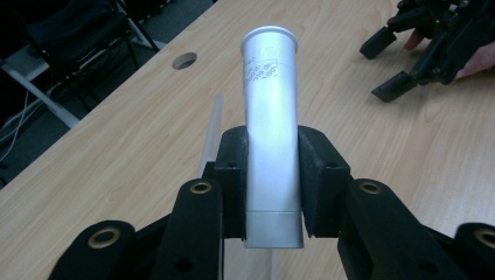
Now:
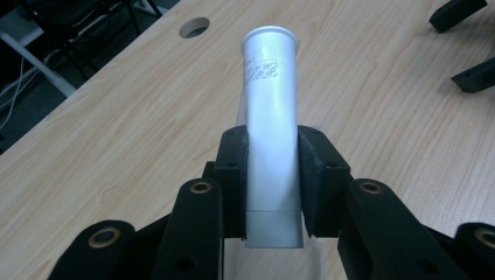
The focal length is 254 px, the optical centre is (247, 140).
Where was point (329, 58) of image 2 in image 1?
hidden
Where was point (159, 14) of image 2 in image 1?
[155, 47]
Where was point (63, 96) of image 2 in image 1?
[64, 125]
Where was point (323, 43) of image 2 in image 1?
hidden
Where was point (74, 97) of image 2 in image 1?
[85, 119]
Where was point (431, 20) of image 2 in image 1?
[361, 50]
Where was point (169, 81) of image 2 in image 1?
[164, 103]
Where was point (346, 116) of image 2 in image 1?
[299, 123]
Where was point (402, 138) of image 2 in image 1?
[338, 137]
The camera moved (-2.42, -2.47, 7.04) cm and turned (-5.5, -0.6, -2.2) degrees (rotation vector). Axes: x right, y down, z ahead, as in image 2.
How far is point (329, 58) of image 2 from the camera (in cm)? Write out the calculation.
In image 1: hidden, so can't triangulate
Estimated depth ≈ 28.1 cm
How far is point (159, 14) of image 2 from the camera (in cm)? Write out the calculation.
In image 1: (155, 47)
Lens distortion: small
Without the rotation = (155, 47) rotated by (5.5, 0.6, 2.2) degrees = (158, 15)
Shift in x = 158 - 159 = -1 px, too small to triangulate
Estimated depth ≈ 143.7 cm
